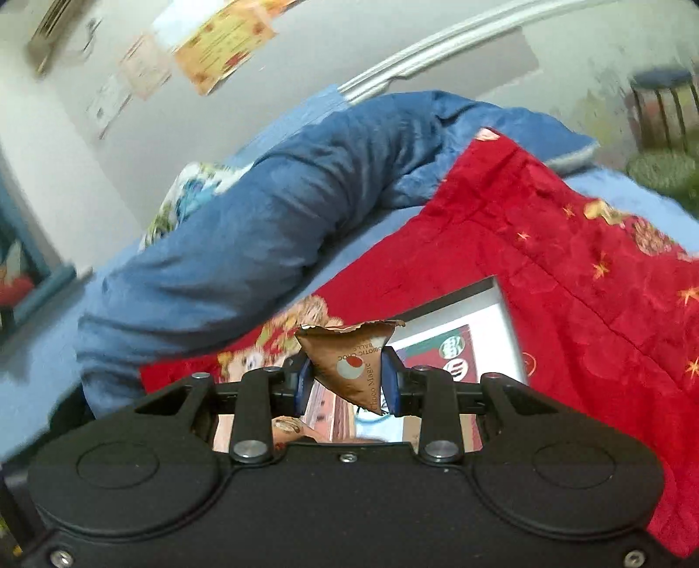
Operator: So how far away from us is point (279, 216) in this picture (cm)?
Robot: 65.8 centimetres
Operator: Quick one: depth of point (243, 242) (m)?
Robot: 0.648 metres
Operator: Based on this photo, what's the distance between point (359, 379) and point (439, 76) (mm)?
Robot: 1128 millimetres
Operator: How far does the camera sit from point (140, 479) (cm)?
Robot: 4.0 centimetres
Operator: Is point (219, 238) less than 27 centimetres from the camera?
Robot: nope
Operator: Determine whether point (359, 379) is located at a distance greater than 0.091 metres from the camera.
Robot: yep
